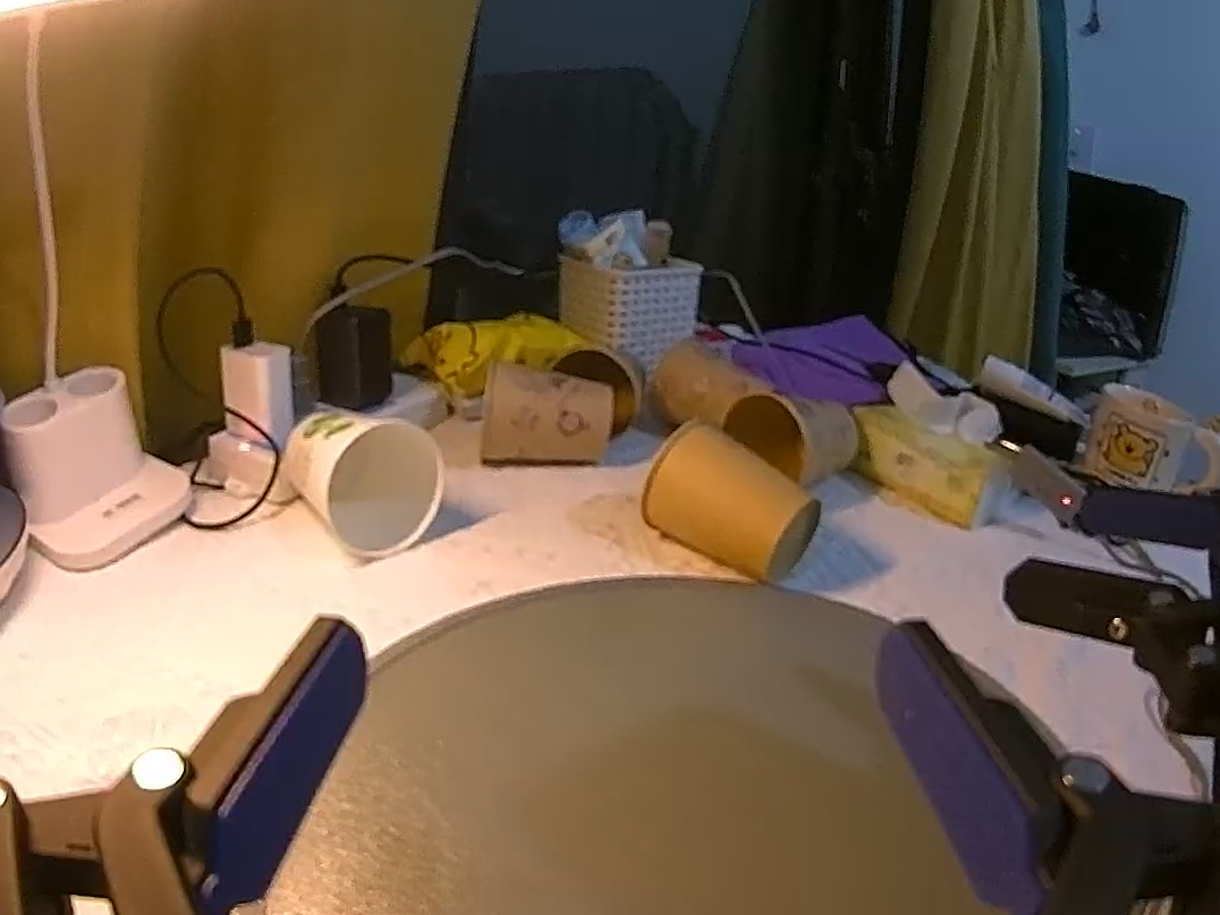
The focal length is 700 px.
- Estimate how far from the lens the plain brown paper cup at (718, 499) is. [cm] No need to be exact. Just the number.
= 35
- Estimate how far from the lens the round grey metal disc is. [cm] No need to be exact. Just the number.
= 18
- Estimate how far from the lens the white cup at (371, 479) is. [cm] No need to be exact. Just the number.
= 35
- What is the longest measurement of the plain brown paper cup at (718, 499), in cm? No need to be exact. Just the number.
= 9
- Would a ruler show the plain brown paper cup at (718, 499) as wider than 3 centimeters? Yes or no?
= Yes
- So how far is the round grey metal disc at (617, 892) from the plain brown paper cup at (718, 499), in cm? No need to be exact. Just the number.
= 21
